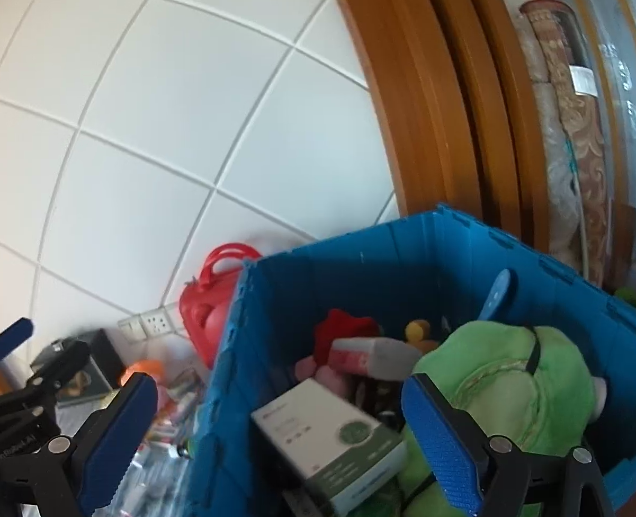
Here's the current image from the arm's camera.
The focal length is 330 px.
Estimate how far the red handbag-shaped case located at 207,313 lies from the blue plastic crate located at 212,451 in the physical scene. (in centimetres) approx. 52.5 centimetres
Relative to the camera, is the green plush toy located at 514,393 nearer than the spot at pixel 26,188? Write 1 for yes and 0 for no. 1
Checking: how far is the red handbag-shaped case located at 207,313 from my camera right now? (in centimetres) approx. 69.2 centimetres
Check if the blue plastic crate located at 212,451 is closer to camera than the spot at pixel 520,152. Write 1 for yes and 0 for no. 1
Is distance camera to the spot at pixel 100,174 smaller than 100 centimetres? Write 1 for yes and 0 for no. 1
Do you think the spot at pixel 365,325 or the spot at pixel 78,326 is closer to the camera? the spot at pixel 365,325
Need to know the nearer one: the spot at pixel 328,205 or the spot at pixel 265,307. the spot at pixel 265,307
